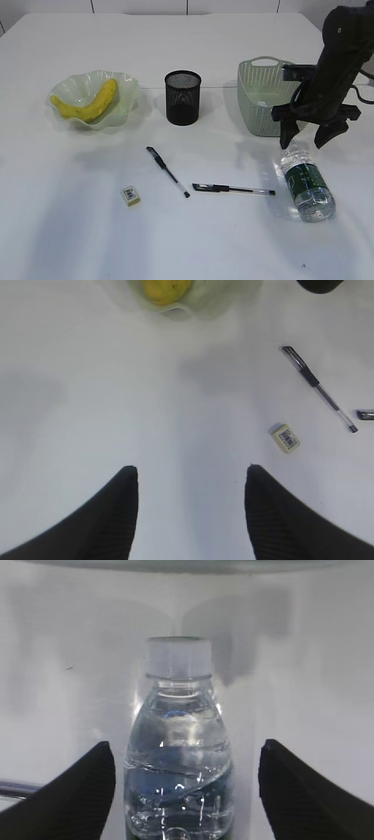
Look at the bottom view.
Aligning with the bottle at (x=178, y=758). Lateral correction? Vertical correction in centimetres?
left 0.3 centimetres and down 1.2 centimetres
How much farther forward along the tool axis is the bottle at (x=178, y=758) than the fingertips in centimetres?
1.0 centimetres
